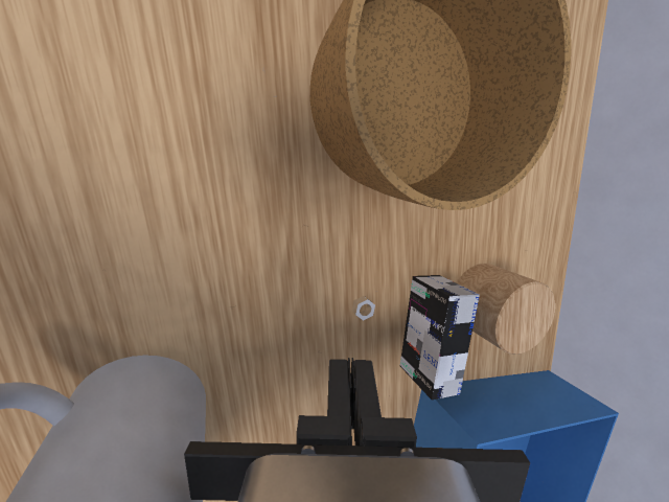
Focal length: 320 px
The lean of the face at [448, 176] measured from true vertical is 6°.
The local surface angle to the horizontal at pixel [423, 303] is 90°.
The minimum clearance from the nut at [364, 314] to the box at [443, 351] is 3 centimeters.
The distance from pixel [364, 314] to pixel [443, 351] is 5 centimeters.
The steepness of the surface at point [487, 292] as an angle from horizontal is 90°.
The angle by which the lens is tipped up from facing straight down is 25°.
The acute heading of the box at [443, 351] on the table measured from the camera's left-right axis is 85°.
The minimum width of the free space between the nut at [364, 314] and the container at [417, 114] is 7 centimeters.
